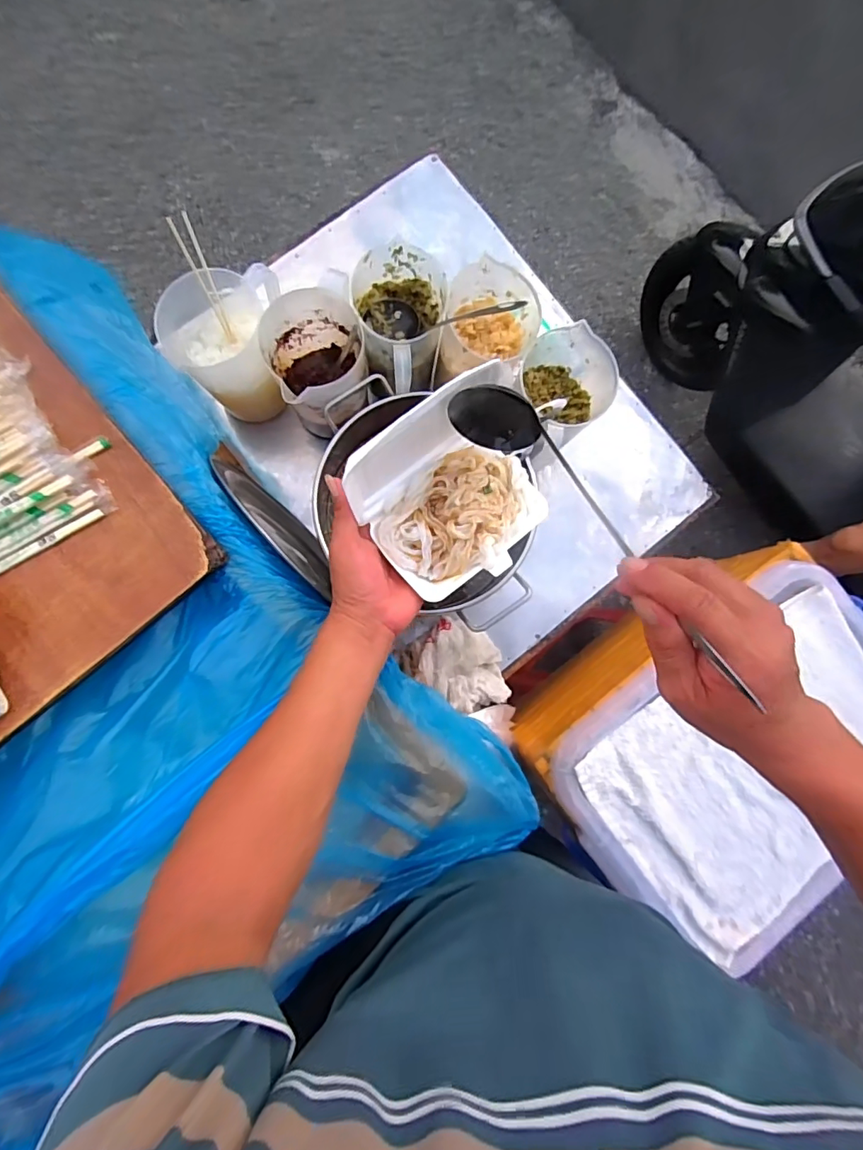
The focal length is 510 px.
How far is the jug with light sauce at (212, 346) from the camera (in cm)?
72.9
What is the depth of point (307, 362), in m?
0.684
